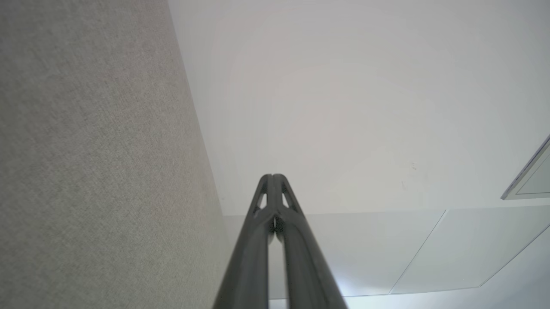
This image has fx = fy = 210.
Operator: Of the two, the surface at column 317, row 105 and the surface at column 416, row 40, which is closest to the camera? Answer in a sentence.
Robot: The surface at column 416, row 40 is in front.
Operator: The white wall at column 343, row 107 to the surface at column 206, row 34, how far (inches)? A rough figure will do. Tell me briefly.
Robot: Best guess: 16 inches.
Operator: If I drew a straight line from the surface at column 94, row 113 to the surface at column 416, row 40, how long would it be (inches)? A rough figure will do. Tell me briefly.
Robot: Roughly 23 inches.
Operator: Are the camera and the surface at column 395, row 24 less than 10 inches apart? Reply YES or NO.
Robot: NO.
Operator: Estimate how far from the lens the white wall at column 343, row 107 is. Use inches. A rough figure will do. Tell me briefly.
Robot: Roughly 23 inches.
